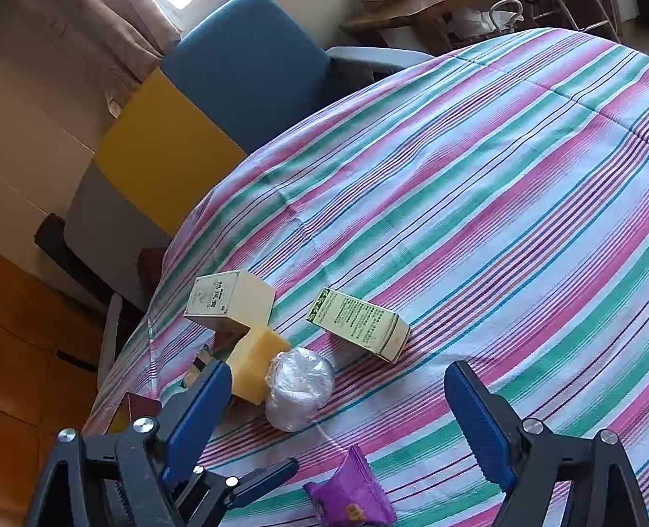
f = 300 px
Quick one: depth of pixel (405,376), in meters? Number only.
0.191
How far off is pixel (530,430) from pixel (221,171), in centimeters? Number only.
92.7
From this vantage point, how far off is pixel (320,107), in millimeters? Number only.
794
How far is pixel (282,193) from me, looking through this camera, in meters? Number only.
0.380
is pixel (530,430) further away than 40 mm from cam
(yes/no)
Yes
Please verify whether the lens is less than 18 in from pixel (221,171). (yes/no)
No
